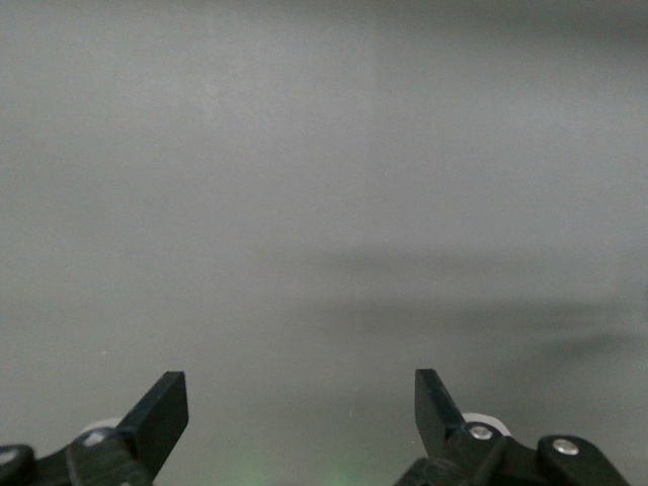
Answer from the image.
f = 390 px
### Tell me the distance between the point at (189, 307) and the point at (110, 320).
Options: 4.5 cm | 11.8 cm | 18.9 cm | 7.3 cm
11.8 cm

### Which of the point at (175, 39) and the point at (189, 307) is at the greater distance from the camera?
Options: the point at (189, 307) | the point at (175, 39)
the point at (189, 307)

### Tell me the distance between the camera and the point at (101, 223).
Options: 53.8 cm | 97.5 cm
53.8 cm

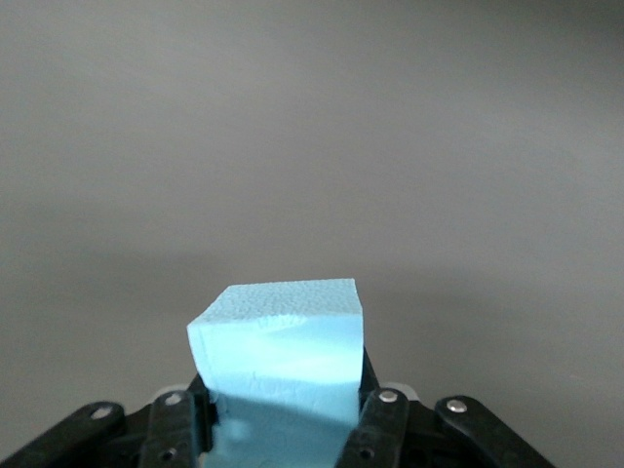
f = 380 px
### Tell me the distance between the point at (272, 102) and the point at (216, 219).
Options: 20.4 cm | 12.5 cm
12.5 cm

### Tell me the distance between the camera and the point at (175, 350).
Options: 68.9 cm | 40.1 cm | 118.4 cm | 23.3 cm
40.1 cm

